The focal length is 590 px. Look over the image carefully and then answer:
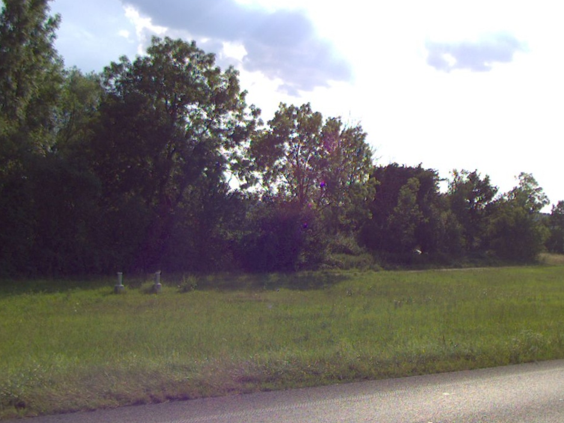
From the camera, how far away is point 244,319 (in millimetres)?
16089

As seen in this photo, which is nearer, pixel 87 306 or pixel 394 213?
pixel 87 306

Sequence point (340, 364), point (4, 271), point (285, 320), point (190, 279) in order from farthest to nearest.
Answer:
point (4, 271) > point (190, 279) > point (285, 320) > point (340, 364)

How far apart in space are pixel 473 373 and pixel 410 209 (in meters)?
59.3

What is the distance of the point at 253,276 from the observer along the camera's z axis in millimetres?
34416

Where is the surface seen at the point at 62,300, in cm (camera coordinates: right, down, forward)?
(-781, 307, 2096)

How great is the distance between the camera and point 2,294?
21.5 meters

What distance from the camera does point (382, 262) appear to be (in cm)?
5528

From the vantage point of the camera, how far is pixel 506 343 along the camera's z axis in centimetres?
1027

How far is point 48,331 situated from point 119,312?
4.88 meters

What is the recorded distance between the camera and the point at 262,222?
4652 centimetres

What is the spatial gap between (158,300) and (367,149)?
98.7ft

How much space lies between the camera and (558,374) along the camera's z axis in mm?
8166

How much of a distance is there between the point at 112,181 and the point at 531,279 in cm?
3166

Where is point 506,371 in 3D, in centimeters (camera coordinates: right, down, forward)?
(322, 220, 831)

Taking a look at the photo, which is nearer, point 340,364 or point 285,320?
point 340,364

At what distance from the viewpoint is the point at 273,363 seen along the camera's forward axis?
26.2 ft

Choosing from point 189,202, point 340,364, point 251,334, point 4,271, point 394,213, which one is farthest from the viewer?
point 394,213

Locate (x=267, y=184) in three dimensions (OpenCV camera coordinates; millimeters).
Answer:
(-1187, -2103, 49458)

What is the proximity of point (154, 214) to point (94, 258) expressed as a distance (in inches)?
216

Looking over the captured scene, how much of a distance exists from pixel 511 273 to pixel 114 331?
4478cm

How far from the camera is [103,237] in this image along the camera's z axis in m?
36.0

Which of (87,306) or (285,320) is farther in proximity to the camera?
(87,306)
